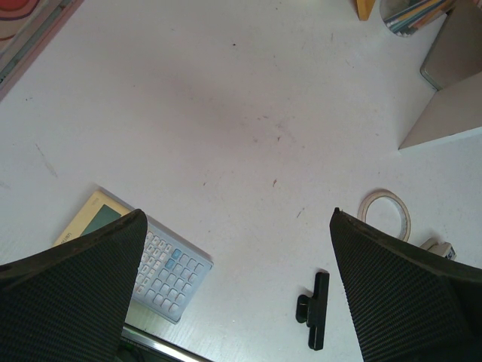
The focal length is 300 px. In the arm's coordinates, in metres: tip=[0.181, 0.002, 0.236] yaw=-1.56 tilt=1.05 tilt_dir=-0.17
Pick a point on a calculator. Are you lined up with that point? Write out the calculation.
Calculator: at (173, 269)
Going straight down, the gripper lands at: (182, 220)
Error right in the picture ≈ -0.011 m
Error up in the picture ≈ -0.057 m
Picture right, in the arm's axes = (cos(yaw), sin(yaw)) = (cos(-1.56), sin(-1.56)) = (0.011, -1.000)
Picture up, in the arm's axes = (-sin(yaw), cos(yaw)) = (1.000, 0.011)
Move = error right × picture right + error up × picture up = -0.011 × (0.011, -1.000) + (-0.057) × (1.000, 0.011) = (-0.057, 0.010) m
New position = tip + move = (0.181, 0.002) + (-0.057, 0.010) = (0.124, 0.012) m
Length of the move = √((-0.057)² + 0.010²) = 0.058 m
Lined up (within 0.02 m)? 0.058 ≥ 0.02, so no
